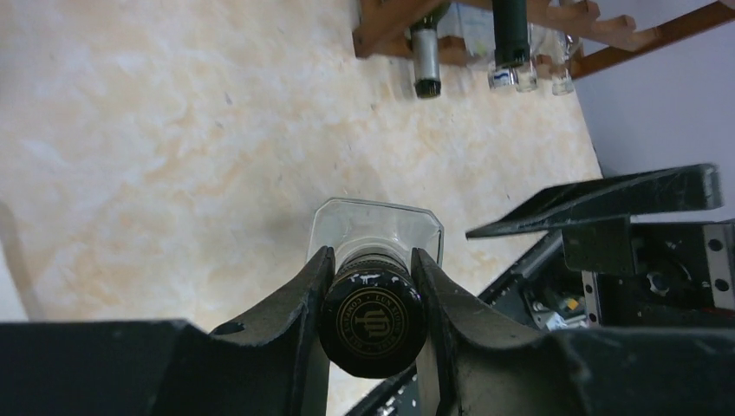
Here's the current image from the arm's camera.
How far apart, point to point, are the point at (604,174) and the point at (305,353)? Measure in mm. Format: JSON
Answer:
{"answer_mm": 847}
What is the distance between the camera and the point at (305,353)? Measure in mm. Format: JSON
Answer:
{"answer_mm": 86}
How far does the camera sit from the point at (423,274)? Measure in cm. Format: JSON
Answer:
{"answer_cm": 11.6}
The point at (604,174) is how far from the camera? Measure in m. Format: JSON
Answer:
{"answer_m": 0.767}
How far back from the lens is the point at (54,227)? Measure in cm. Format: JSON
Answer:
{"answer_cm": 25.1}
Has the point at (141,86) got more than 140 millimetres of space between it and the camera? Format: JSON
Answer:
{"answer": true}
